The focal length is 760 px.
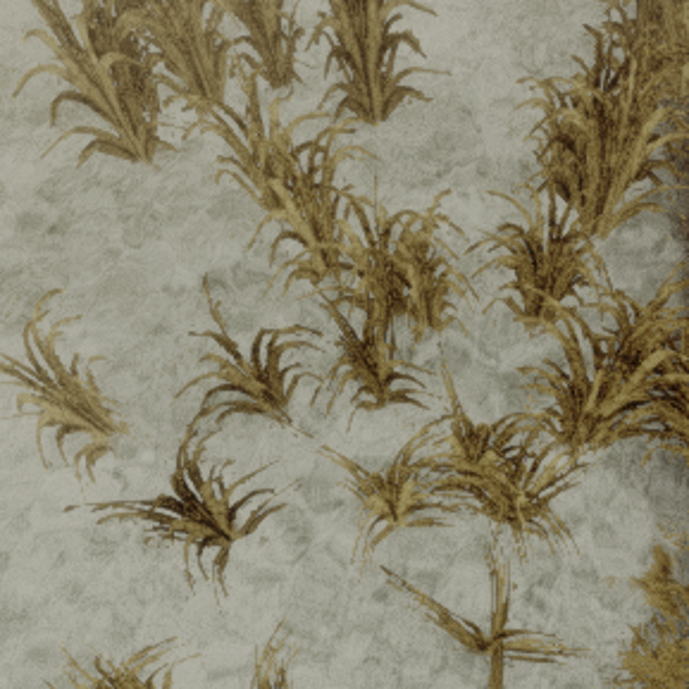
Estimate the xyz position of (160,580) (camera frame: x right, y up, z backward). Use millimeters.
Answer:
(-1039, -1388, -5104)

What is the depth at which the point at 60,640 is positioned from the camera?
16.6 feet

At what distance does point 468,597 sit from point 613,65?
343cm

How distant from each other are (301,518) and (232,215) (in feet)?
7.99

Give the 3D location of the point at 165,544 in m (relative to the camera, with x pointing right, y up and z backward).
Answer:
(-1.04, -1.20, -5.19)

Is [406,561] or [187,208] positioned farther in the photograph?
[187,208]

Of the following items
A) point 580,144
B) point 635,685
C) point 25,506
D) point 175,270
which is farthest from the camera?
point 175,270

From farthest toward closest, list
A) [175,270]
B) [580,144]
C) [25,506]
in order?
[175,270] > [25,506] > [580,144]

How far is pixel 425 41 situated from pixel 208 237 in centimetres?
267

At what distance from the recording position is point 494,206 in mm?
5874

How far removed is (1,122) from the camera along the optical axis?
6875mm

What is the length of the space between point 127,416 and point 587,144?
11.7 ft

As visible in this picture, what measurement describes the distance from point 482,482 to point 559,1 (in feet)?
16.6

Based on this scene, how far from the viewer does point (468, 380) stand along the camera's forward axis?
532 cm

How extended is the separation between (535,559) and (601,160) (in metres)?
2.58

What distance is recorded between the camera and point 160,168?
646 cm

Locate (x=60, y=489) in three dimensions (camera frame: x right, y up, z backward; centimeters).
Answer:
(-173, -88, -544)

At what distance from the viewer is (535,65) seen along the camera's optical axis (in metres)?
6.43

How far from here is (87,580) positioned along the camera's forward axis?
517cm

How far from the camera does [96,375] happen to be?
5750mm

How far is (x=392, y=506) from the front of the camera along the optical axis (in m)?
4.42

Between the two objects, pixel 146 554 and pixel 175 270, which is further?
pixel 175 270

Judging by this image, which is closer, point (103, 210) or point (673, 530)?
point (673, 530)
